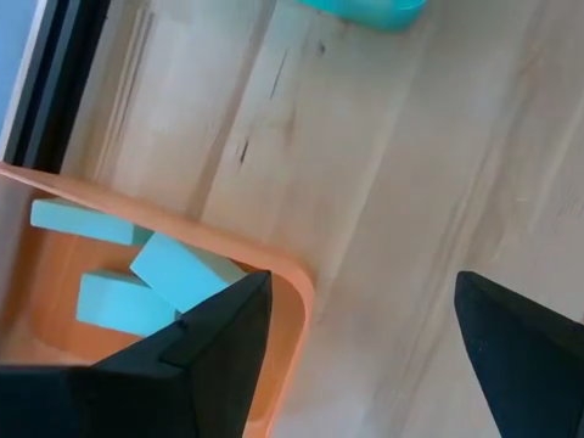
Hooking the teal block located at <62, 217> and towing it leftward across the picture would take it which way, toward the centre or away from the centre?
away from the centre
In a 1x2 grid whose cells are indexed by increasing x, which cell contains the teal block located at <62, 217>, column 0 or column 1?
column 0
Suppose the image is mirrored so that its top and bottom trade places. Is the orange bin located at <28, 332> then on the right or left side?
left
